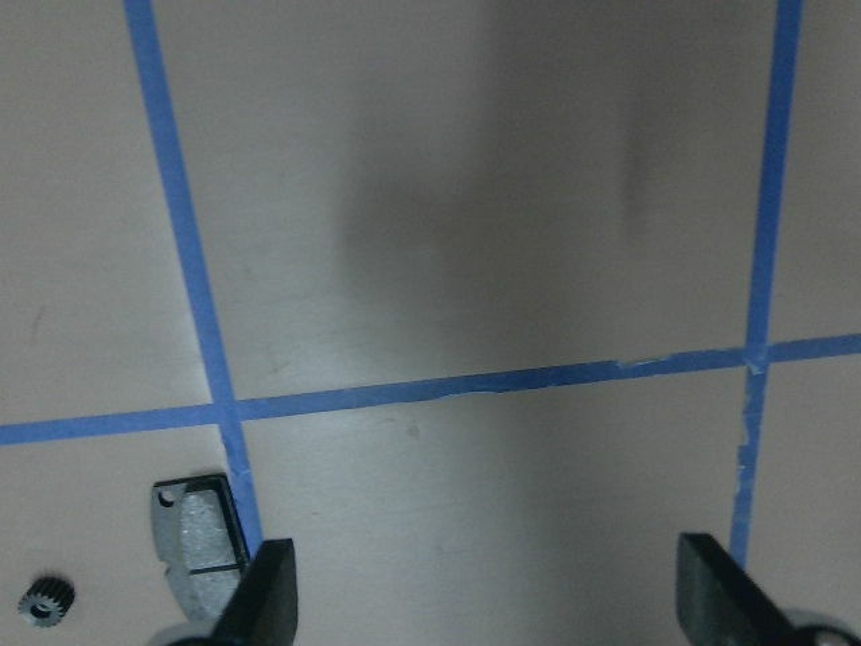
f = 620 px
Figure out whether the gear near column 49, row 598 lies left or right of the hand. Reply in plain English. From the hand's current position, the gear near column 49, row 598 is to the left.
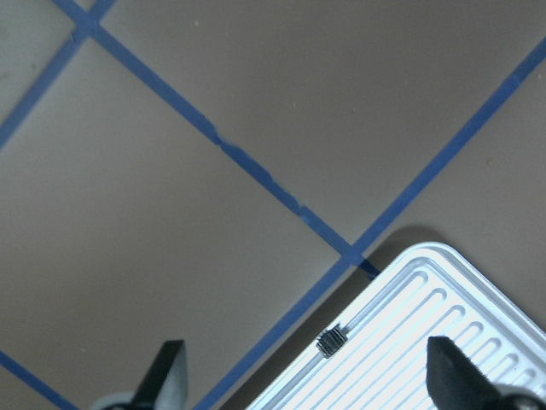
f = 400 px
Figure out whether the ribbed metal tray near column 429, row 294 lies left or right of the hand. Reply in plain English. From the hand's current position, the ribbed metal tray near column 429, row 294 is to the right.
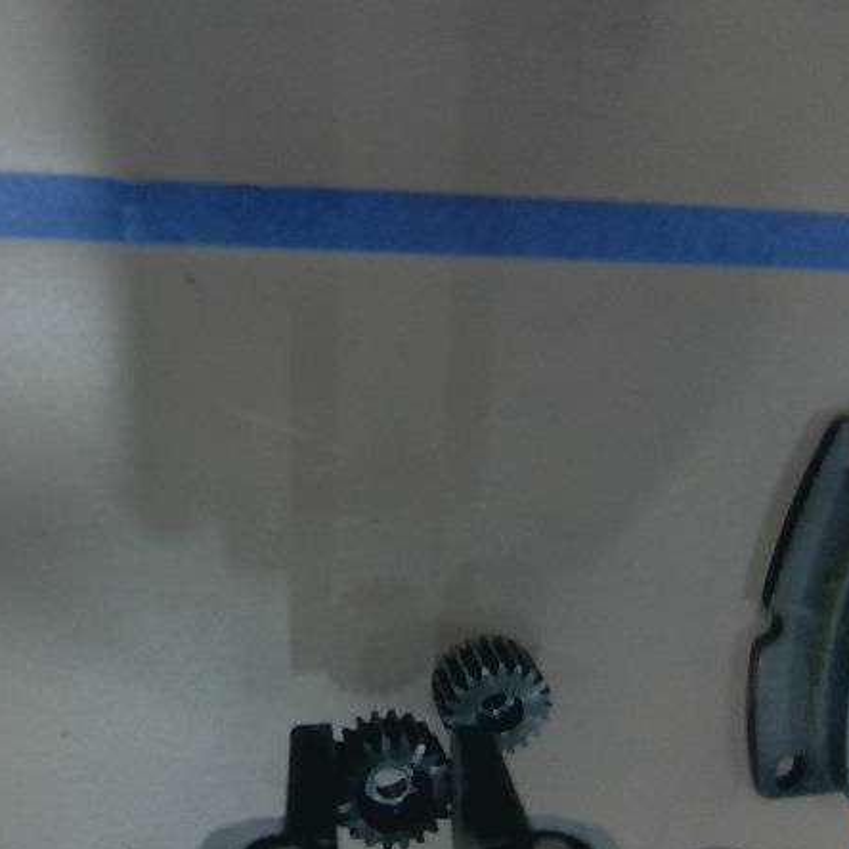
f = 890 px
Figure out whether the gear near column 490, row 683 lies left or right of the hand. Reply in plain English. From the hand's current position, the gear near column 490, row 683 is to the right.
